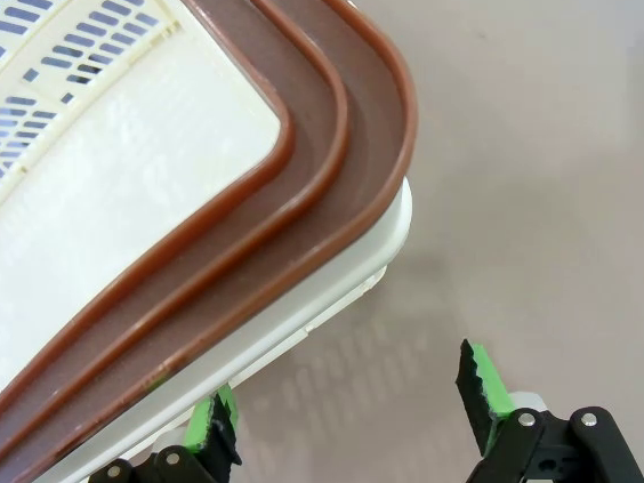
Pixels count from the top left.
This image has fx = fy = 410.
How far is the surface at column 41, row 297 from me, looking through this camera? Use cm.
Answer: 27.2 cm
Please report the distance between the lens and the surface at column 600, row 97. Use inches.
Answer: 9.2 in
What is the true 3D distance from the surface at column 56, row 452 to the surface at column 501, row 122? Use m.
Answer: 0.290 m
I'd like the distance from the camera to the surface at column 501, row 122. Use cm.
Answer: 24.3 cm
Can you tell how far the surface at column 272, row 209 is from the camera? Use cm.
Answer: 10.6 cm
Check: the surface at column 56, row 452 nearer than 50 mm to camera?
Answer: no
